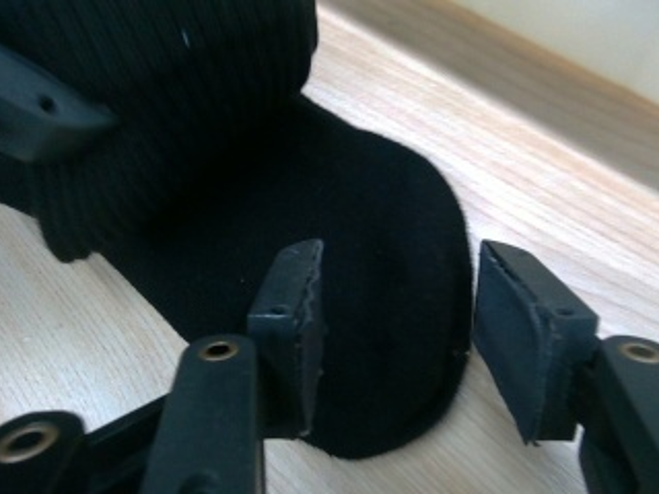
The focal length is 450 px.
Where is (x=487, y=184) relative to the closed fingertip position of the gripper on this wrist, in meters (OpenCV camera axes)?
(0.031, -0.026, 0.021)

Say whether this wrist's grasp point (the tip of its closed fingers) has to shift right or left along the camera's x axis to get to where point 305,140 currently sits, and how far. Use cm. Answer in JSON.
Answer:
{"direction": "left", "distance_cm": 2.4}

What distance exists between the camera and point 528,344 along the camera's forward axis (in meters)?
0.068

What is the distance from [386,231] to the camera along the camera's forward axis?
0.109 m

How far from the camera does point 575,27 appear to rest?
0.401ft

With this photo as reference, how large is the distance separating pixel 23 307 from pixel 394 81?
147 mm

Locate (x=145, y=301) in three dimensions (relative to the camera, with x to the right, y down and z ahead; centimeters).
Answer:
(-5.8, 1.7, 14.7)

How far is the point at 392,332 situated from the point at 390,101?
0.259 ft

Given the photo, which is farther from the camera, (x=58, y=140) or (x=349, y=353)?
(x=349, y=353)

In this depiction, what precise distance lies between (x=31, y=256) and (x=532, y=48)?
0.186 meters

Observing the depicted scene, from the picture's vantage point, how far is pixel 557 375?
0.064 metres

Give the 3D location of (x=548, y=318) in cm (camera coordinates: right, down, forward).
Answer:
(3.2, 1.0, 6.3)

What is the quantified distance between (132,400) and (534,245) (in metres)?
0.126

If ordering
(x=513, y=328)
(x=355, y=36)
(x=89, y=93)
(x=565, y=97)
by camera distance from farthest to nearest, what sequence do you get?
1. (x=355, y=36)
2. (x=565, y=97)
3. (x=89, y=93)
4. (x=513, y=328)

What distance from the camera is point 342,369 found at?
114 mm

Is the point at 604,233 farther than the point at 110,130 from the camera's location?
Yes

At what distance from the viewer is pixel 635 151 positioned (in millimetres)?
125

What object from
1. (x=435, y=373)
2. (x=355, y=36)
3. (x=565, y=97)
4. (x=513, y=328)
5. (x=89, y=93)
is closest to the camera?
(x=513, y=328)

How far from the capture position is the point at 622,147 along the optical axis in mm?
126

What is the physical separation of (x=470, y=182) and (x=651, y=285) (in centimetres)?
5.7

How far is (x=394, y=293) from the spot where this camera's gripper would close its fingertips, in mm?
5

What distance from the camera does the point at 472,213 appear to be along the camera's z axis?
0.430 ft

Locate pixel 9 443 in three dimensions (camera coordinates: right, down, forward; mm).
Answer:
(-36, 22, 53)

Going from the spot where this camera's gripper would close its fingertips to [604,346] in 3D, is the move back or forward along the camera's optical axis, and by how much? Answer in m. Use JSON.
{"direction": "back", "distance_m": 0.051}

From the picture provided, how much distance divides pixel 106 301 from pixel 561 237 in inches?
5.59

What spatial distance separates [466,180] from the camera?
0.443 ft

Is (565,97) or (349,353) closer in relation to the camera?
(349,353)
